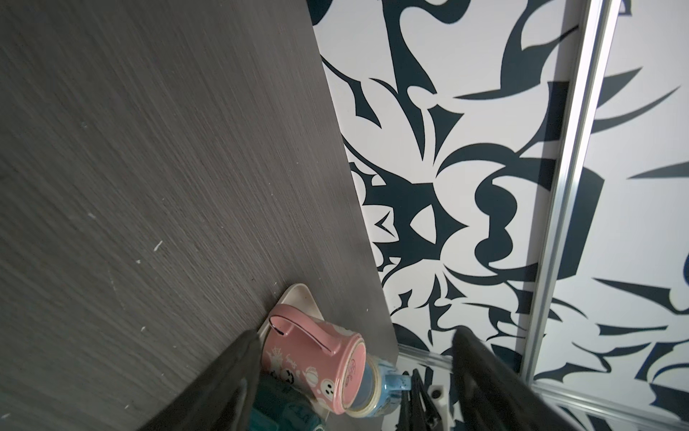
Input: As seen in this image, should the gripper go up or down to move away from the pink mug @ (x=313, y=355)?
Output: up
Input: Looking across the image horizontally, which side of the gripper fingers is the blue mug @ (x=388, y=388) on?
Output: right
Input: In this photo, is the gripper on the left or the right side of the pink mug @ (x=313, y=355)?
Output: right
